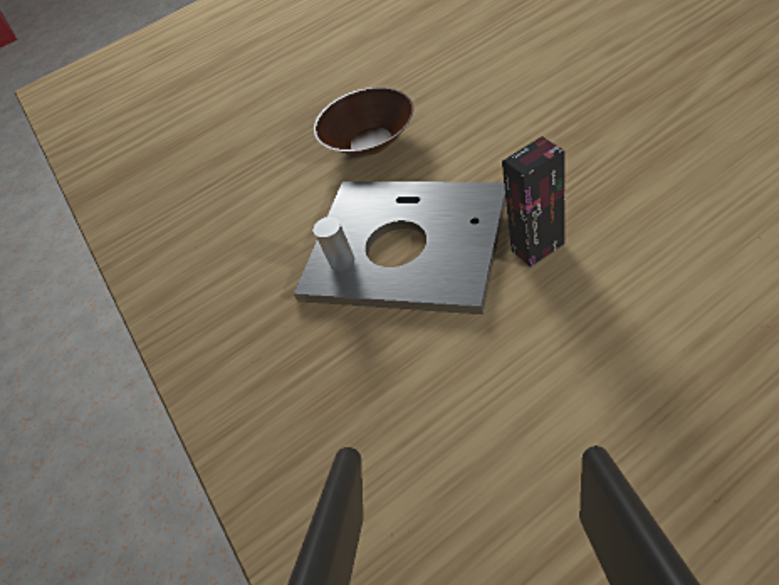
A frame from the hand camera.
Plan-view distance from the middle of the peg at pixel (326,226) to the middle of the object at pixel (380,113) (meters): 0.157
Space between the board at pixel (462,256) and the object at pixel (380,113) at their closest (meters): 0.025
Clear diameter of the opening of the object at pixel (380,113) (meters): 0.090
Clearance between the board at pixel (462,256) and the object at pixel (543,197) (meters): 0.012
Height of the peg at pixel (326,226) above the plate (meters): 0.038
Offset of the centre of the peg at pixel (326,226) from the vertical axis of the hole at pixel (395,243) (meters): 0.044
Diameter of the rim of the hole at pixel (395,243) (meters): 0.049
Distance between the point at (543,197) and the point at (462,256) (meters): 0.078
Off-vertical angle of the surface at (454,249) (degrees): 90
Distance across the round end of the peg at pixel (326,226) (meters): 0.020
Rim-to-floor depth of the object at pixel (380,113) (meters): 0.025
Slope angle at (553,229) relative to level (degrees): 90
